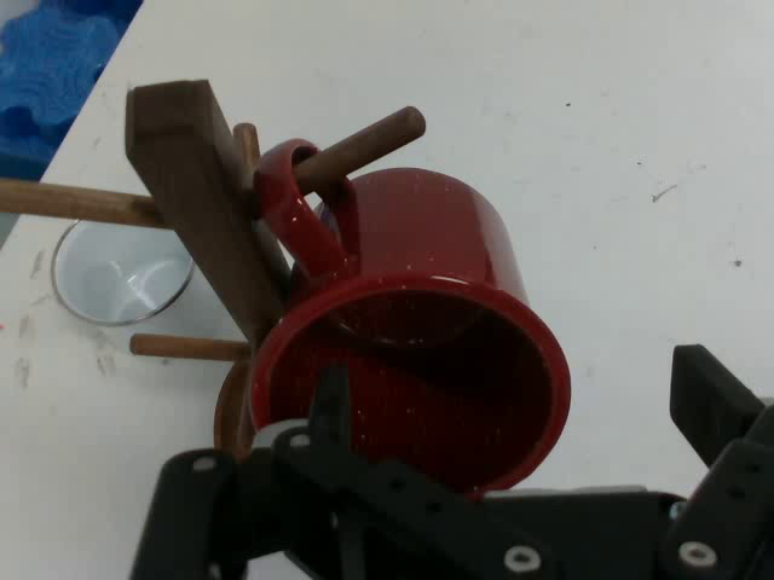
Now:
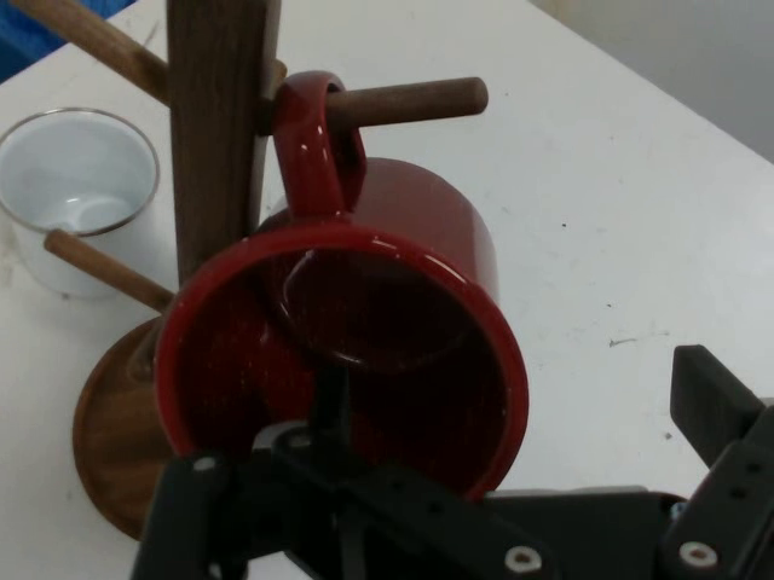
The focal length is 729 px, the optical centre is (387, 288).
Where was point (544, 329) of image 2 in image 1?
[585, 211]
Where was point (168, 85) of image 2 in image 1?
[166, 220]
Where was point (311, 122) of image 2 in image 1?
[290, 198]
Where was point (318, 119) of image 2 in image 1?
[294, 193]
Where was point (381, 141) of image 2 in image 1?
[367, 101]
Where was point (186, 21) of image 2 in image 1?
[157, 175]
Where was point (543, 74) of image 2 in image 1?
out of view
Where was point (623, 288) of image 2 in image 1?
[645, 139]
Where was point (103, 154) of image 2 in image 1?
[138, 229]
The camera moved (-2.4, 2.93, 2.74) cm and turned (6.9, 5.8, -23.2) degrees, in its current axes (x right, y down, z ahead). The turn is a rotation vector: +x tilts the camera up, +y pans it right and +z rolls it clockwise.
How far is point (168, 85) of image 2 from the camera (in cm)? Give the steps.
Match in image 1: (166, 220)
Lens distortion: small
Without the rotation = (166, 220) rotated by (-6.9, -5.8, 23.2) degrees = (116, 207)
Disparity in y = 207 − 85 = 122 px
Pixels from centre = 207 − 288 = -81 px
Depth = (focal length × move down − pixels from centre × move ahead) / disparity = (729 × 2.93 − (-81) × 2.74) / 122 = (2135.97 − (-221.94)) / 122 = 2357.91 / 122 = 19.3 cm
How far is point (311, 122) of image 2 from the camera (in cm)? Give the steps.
Match in image 1: (290, 198)
Lens distortion: small
Without the rotation = (290, 198) rotated by (-6.9, -5.8, 23.2) degrees = (243, 237)
Disparity in y = 237 − 122 = 115 px
Pixels from centre = 237 − 288 = -51 px
Depth = (focal length × move down − pixels from centre × move ahead) / disparity = (729 × 2.93 − (-51) × 2.74) / 115 = (2135.97 − (-139.74)) / 115 = 2275.71 / 115 = 19.8 cm
